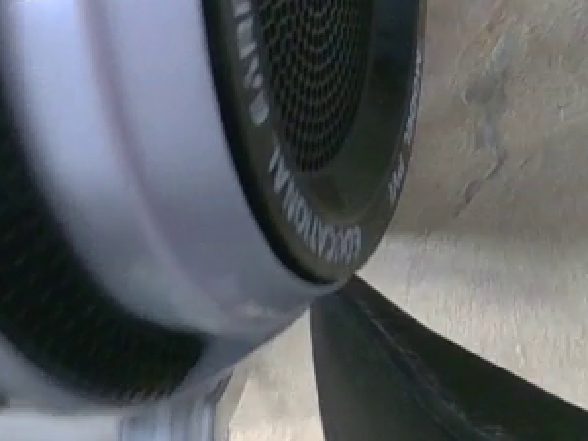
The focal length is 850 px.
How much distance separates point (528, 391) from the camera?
0.315 ft

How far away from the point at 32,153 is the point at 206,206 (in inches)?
0.56

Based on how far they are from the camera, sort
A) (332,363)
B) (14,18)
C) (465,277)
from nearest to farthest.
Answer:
(14,18) < (332,363) < (465,277)

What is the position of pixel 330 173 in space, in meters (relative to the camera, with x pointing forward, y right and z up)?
(0.088, 0.003, 0.005)

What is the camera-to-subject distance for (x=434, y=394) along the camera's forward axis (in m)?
0.093

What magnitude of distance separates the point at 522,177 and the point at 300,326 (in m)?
0.055

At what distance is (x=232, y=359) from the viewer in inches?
3.65

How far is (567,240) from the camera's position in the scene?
0.152m

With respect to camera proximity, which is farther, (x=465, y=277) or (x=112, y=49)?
(x=465, y=277)

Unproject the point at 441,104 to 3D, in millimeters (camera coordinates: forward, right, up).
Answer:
(146, 24, 19)

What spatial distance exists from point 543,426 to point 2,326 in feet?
0.165

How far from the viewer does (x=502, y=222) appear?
15.4cm

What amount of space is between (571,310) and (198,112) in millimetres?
114

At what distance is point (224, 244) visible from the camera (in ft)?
0.231

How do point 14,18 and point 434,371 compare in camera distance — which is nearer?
point 14,18

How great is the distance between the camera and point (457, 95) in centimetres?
14.4

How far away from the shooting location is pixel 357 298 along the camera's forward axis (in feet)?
0.416

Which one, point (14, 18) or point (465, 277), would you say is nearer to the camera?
point (14, 18)

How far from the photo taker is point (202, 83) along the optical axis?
0.198 ft

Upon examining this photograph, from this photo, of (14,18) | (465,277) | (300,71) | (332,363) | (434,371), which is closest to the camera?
(14,18)

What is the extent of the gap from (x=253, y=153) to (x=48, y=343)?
24mm

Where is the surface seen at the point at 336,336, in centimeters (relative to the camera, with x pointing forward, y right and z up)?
(13.4, 0.6, -1.8)
